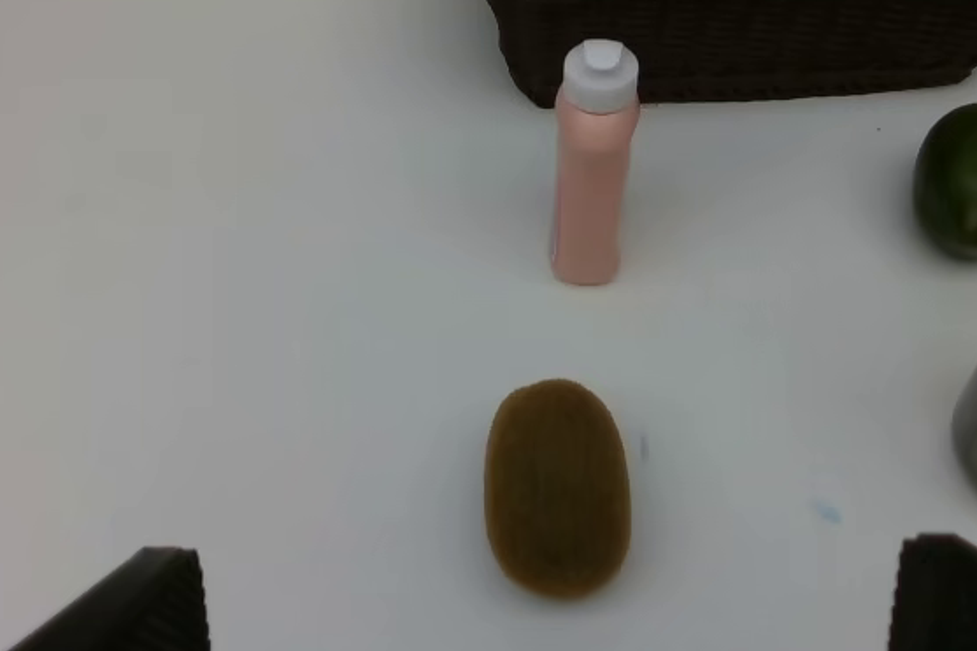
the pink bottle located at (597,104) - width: 2.7cm
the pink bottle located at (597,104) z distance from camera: 38.7cm
